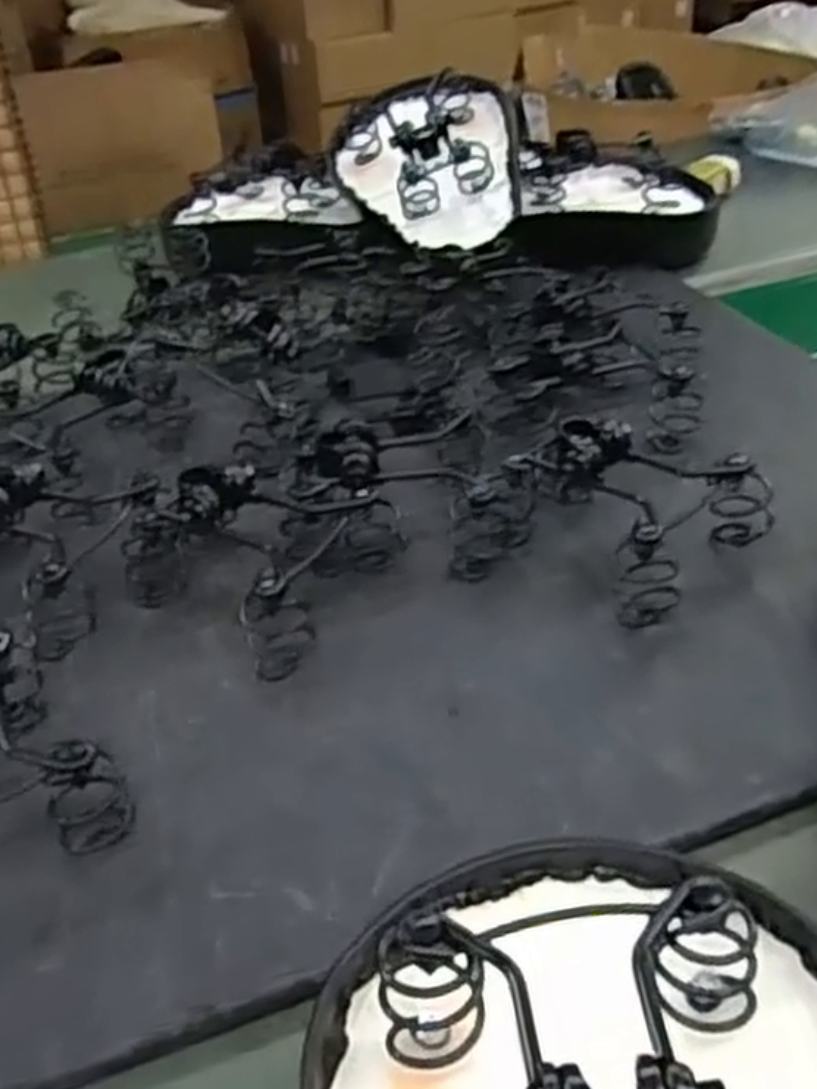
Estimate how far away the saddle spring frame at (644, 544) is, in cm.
76.3
